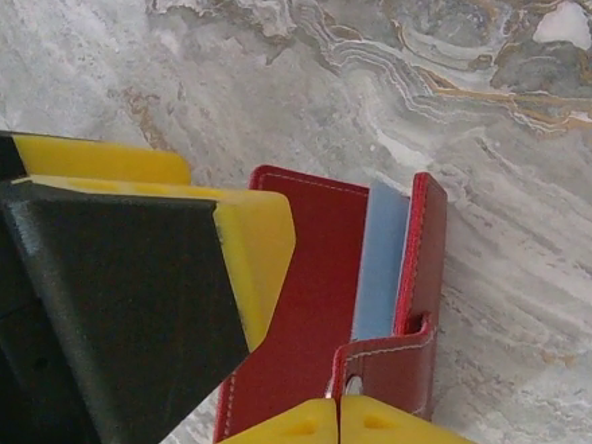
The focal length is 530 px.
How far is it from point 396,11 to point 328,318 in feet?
0.454

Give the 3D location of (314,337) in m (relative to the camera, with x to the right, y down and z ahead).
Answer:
(0.007, 0.045, 0.206)

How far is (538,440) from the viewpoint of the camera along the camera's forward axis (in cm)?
18.6

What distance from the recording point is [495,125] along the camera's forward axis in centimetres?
20.6

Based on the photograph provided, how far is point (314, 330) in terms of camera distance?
206mm

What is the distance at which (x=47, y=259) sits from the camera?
0.303 ft

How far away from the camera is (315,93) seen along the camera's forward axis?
0.248 meters

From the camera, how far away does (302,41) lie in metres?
0.255

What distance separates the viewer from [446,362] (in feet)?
0.676

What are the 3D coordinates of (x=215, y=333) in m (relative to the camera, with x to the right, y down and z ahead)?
(-0.017, 0.023, 0.112)

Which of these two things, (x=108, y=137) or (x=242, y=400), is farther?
(x=108, y=137)

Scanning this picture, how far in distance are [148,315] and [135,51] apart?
0.244 m

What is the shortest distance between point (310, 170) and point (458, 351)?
104mm

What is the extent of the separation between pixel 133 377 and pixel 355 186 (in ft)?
0.424

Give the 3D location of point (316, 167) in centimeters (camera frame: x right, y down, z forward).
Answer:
(1.0, -2.5, 24.4)

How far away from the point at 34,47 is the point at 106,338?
0.318 metres

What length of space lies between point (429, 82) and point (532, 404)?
0.444 feet

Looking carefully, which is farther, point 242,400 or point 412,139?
point 412,139

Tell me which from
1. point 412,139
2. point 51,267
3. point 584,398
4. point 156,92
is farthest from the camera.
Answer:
point 156,92

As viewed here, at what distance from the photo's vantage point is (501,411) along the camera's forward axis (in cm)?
19.4

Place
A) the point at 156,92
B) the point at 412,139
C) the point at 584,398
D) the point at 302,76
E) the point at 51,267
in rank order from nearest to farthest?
the point at 51,267 → the point at 584,398 → the point at 412,139 → the point at 302,76 → the point at 156,92

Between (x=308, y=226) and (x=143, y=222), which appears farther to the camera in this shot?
(x=308, y=226)

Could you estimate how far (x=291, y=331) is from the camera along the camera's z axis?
0.672 ft
